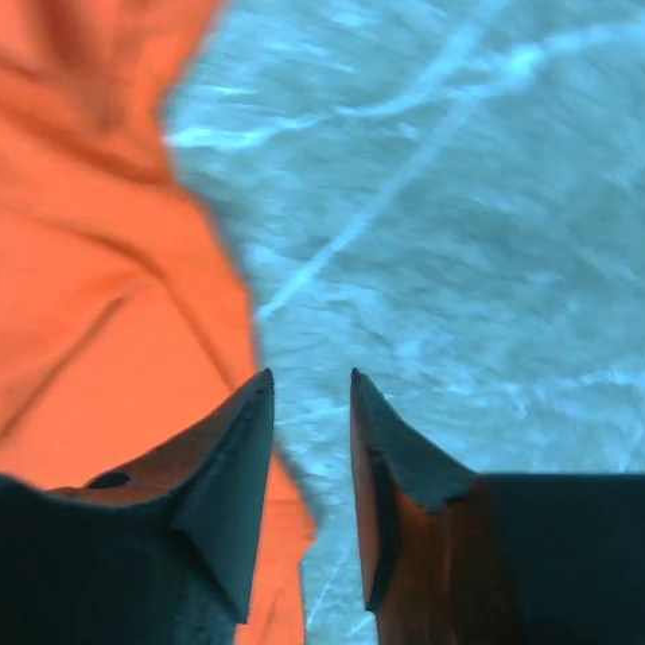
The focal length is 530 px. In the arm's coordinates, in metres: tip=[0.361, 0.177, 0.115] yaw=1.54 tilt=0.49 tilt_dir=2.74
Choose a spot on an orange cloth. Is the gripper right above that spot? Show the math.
Orange cloth: pixel (68, 300)
Spot straight below the gripper: (275, 269)
Error right in the image ≈ -0.089 m
Error up in the image ≈ -0.006 m
Image right, in the arm's axes = (cos(yaw), sin(yaw)) = (cos(1.54), sin(1.54)) = (0.031, 1.000)
Image up, in the arm's axes = (-sin(yaw), cos(yaw)) = (-1.000, 0.031)
Move = error right · image right + error up · image up = -0.089 · (0.031, 1.000) + (-0.006) · (-1.000, 0.031) = (0.003, -0.089) m
Target = tip + move = (0.361, 0.177) + (0.003, -0.089) = (0.364, 0.088) m
Length of the move = √(0.003² + (-0.089)²) = 0.089 m
Lined up (within 0.02 m)? 0.089 ≥ 0.02, so no
